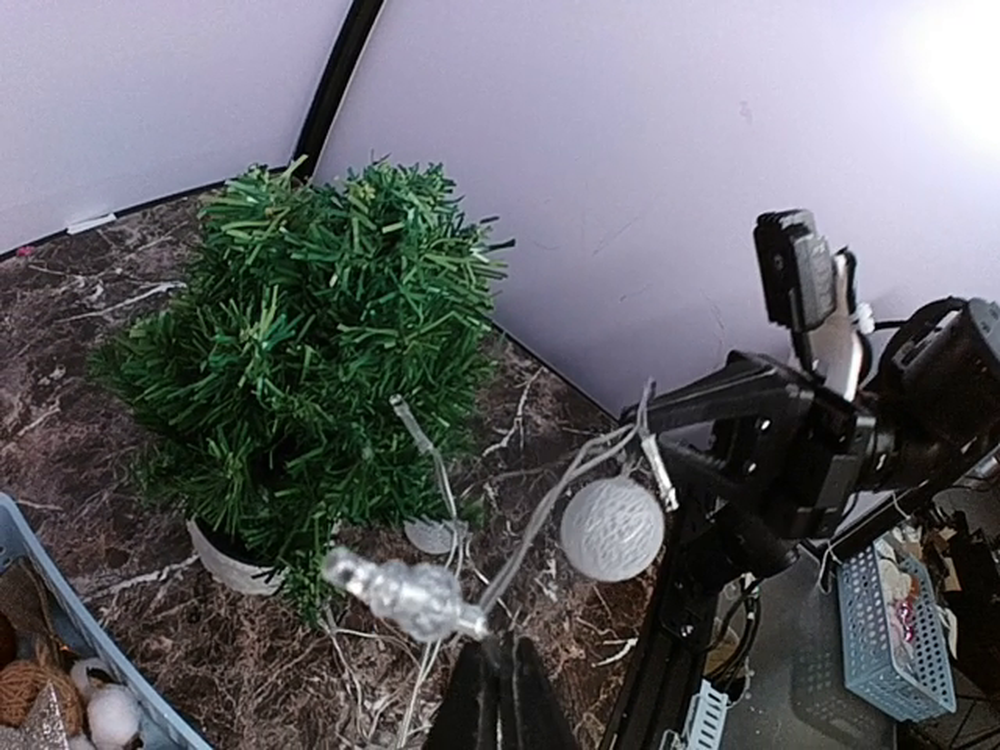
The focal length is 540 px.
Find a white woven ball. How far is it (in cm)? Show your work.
Position in the image: (613, 519)
Edge pixels: (561, 529), (663, 529)
Size in the image = 663 - 561 = 102 px
Actual size ≈ 4.9 cm
Depth = focal length * actual size / size in the image = 540 * 4.9 / 102 = 25.9 cm
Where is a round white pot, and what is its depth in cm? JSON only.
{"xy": [244, 577], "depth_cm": 29.2}
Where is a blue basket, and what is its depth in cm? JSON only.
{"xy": [860, 594], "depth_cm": 58.7}
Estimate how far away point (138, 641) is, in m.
0.261
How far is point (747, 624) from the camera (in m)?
0.496
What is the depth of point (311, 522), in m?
0.186
